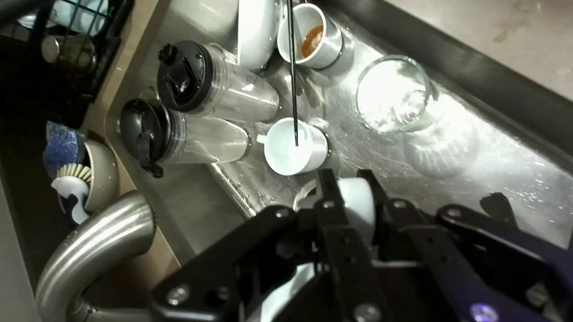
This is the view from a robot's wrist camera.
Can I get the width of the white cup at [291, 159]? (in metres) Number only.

0.099

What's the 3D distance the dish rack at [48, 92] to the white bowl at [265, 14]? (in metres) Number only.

0.435

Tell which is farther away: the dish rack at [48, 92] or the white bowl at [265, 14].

dish rack

